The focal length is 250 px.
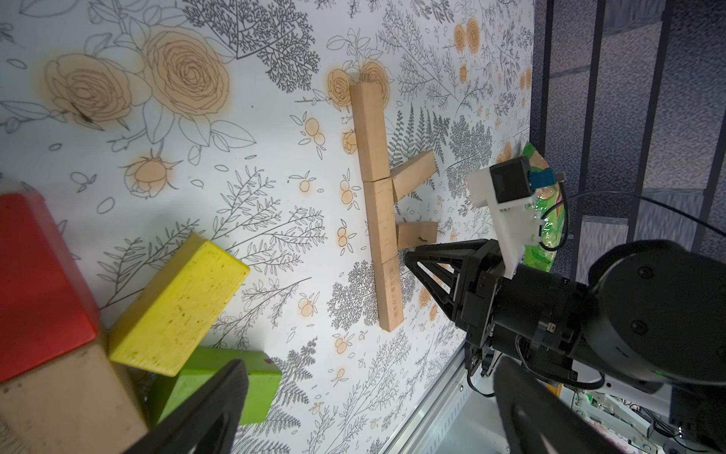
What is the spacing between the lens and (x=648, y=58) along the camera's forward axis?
0.471 metres

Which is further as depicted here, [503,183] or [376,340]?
[376,340]

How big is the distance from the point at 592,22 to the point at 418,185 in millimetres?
571

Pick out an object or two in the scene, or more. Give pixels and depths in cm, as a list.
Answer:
- tan block [66, 397]: 10.0 cm

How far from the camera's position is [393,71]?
247 mm

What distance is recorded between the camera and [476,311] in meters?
0.218

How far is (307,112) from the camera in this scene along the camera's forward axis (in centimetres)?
18.9

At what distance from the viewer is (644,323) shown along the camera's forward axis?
0.140 meters

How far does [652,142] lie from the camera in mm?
496

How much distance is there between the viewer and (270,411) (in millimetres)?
196

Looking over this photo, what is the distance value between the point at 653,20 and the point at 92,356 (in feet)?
2.695

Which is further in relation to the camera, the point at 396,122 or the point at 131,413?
the point at 396,122

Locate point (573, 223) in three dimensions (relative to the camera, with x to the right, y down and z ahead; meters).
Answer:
(0.503, -0.005, 0.621)

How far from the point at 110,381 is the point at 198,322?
1.39 inches

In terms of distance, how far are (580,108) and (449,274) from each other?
0.560 m

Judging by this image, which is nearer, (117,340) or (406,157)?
(117,340)

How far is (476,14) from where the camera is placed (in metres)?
0.345

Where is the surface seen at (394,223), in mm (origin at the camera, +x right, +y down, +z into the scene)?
(27, -2, 251)
